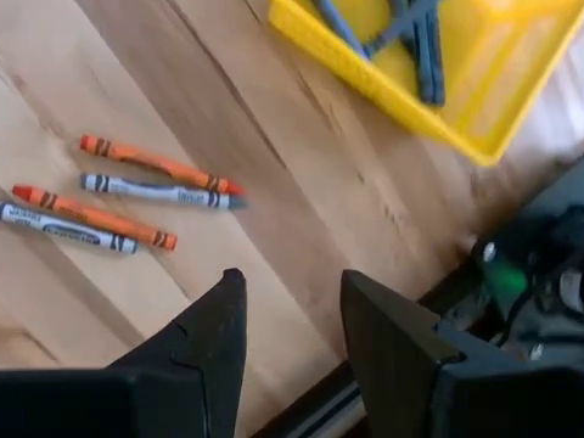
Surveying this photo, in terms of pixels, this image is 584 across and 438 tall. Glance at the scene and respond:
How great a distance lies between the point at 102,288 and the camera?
0.721ft

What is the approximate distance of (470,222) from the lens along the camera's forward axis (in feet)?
0.994

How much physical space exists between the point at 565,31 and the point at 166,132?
22.4cm

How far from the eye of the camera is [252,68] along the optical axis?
22.3 centimetres

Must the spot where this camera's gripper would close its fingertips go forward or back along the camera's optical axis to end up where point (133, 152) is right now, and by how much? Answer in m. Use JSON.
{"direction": "forward", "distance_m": 0.094}

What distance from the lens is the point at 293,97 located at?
0.235 m

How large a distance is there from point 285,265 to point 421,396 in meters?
0.194

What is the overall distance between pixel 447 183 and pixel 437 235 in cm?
3.8

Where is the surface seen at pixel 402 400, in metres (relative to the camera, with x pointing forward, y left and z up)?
(0.072, -0.020, -0.033)

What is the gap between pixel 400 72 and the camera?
251mm

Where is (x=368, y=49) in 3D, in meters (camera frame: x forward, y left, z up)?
(0.234, -0.044, 0.099)

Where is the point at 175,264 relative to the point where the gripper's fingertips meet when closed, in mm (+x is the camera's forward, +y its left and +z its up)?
(122, 72, -8)

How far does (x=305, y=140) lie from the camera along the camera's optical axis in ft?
0.799

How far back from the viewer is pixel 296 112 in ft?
0.779

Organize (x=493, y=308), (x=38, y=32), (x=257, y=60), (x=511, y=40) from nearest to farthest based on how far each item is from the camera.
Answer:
(x=38, y=32) → (x=257, y=60) → (x=511, y=40) → (x=493, y=308)

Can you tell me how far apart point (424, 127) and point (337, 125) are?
5.1cm

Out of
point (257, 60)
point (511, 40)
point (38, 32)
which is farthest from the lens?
point (511, 40)

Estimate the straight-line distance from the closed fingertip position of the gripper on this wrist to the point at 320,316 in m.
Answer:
0.174

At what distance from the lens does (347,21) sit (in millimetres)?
233

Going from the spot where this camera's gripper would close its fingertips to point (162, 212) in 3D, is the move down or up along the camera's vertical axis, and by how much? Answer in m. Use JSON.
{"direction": "up", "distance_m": 0.023}

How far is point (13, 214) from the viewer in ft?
0.620

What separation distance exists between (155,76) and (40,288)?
5.25 inches

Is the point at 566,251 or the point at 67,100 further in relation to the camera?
the point at 566,251

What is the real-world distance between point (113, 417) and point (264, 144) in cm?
21.1

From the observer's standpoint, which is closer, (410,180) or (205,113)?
(205,113)

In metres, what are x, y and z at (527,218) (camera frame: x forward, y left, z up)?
(0.288, -0.165, 0.001)

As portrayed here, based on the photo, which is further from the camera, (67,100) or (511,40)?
(511,40)
